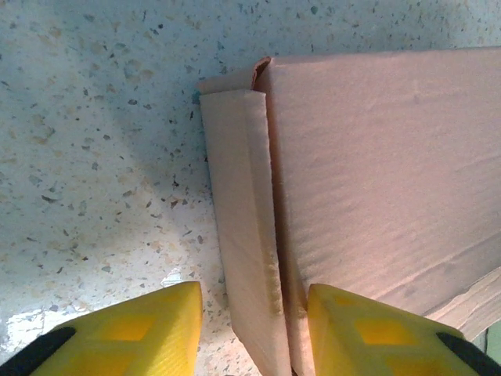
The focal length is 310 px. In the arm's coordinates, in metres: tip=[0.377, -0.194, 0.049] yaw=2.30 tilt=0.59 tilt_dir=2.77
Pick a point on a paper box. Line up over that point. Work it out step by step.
Paper box: at (355, 164)
Where the gripper would land: (252, 297)
Gap right in the picture ~ 0.032 m
Gap up in the picture ~ 0.041 m
Picture right, in the arm's axes = (cos(yaw), sin(yaw)) = (cos(2.30), sin(2.30)) = (-0.666, 0.746)
Picture up, in the arm's axes = (-sin(yaw), cos(yaw)) = (-0.746, -0.666)
Move = gap right * picture right + gap up * picture up = 0.032 * (-0.666, 0.746) + 0.041 * (-0.746, -0.666) = (-0.052, -0.003) m
New position = tip + move = (0.377, -0.194) + (-0.052, -0.003) = (0.325, -0.197) m
Length of the move = sqrt((-0.052)**2 + (-0.003)**2) = 0.052 m
Lined up to begin with (within 0.02 m)? 0.052 >= 0.02, so no
